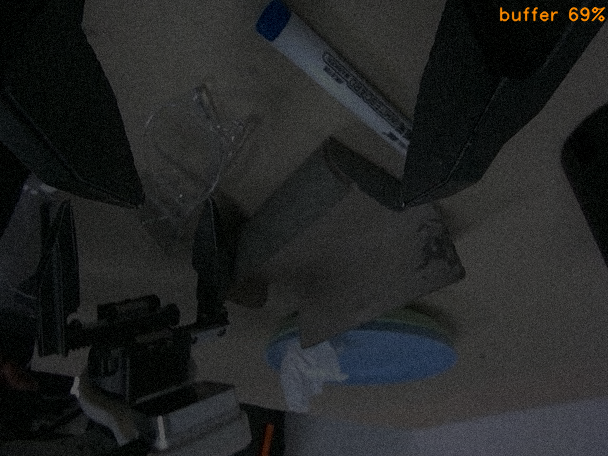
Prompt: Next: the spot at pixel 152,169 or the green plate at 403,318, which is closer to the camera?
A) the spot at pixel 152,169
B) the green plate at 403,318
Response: A)

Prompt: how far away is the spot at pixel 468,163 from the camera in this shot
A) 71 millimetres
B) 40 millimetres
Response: A)

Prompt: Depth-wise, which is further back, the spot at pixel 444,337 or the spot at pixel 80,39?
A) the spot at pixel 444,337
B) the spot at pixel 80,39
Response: A)

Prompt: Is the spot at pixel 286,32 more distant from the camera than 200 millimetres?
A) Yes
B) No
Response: B)

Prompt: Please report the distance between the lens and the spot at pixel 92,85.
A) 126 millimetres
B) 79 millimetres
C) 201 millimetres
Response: B)

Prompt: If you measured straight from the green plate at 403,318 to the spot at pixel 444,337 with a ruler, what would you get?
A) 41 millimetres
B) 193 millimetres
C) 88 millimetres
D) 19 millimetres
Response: A)

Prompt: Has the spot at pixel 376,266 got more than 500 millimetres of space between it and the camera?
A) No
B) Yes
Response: A)

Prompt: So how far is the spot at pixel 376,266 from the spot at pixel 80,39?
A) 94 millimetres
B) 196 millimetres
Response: B)

